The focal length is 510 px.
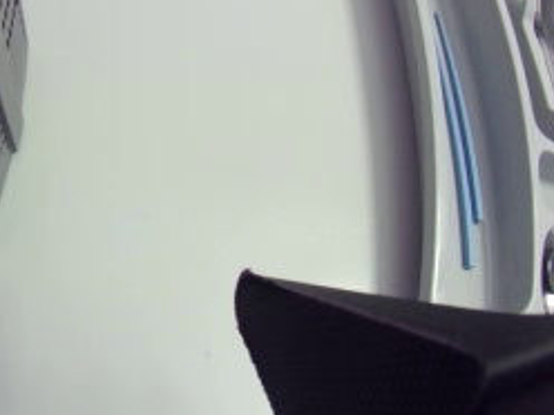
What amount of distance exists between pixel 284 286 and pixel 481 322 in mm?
38

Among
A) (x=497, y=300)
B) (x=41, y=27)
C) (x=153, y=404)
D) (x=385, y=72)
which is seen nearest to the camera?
(x=153, y=404)

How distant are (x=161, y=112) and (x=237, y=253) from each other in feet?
0.305

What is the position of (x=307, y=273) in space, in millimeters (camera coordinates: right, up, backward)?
(18, -36, -280)

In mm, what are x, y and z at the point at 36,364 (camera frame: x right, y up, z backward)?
(-110, -80, -219)

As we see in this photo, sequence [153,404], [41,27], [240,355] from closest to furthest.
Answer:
[153,404]
[240,355]
[41,27]

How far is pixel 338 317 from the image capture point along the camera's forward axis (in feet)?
0.254

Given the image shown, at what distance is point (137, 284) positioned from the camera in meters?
0.249

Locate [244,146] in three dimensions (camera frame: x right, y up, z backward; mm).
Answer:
(-19, 35, -296)

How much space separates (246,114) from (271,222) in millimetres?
68

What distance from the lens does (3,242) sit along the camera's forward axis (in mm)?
232

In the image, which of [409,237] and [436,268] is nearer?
[436,268]

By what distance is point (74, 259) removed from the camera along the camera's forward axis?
0.794 feet

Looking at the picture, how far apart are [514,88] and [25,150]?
32.4 centimetres

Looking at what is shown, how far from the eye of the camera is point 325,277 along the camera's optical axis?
0.926 feet

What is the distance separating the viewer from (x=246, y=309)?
0.346ft

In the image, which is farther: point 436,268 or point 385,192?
point 385,192

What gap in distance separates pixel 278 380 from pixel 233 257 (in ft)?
0.581

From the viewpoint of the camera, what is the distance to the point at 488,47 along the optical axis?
359 mm

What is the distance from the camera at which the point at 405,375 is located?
0.207 ft

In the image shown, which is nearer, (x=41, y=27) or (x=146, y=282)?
(x=146, y=282)

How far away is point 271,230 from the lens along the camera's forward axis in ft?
0.925

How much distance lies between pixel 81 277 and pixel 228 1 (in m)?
0.214
